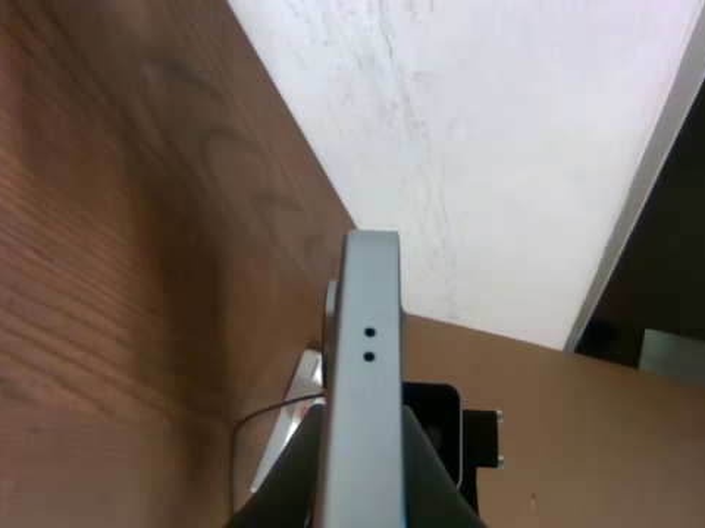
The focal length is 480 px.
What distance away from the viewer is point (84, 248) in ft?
1.109

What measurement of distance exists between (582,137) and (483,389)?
0.696 meters

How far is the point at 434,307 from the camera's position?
3.404 ft

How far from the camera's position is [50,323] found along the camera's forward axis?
32.6cm

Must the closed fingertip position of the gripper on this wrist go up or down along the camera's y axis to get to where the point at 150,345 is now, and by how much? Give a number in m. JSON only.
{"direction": "down", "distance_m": 0.037}

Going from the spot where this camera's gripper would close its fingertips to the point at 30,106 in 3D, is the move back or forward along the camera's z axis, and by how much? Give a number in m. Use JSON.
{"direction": "forward", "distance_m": 0.190}

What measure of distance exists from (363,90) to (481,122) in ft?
0.386

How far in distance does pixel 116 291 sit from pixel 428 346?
0.819 meters

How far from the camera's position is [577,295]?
747mm

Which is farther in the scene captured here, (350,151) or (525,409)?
(525,409)

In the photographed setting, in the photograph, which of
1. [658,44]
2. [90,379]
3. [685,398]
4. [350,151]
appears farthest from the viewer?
[685,398]

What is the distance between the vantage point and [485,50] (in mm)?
374

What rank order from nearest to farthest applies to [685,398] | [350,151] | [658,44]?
[658,44] < [350,151] < [685,398]

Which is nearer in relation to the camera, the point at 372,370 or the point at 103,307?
the point at 372,370

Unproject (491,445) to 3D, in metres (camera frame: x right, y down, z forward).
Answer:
(0.061, 0.080, 0.210)

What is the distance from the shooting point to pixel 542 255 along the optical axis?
2.168 feet

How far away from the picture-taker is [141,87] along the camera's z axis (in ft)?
1.155

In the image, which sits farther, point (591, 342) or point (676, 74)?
point (591, 342)

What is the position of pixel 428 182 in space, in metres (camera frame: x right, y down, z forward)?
(0.092, -0.100, 0.584)

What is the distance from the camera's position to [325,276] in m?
0.709

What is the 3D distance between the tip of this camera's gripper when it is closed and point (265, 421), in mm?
582

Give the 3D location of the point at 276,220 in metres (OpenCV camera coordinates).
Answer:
(-0.088, -0.051, 0.559)

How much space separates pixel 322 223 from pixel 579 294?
0.415 meters

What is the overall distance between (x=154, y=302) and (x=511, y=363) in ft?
2.647

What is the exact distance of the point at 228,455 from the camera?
1.876ft

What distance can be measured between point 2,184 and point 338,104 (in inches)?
12.42

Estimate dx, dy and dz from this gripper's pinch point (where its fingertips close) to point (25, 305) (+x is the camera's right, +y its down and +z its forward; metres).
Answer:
(-0.211, -0.007, 0.212)
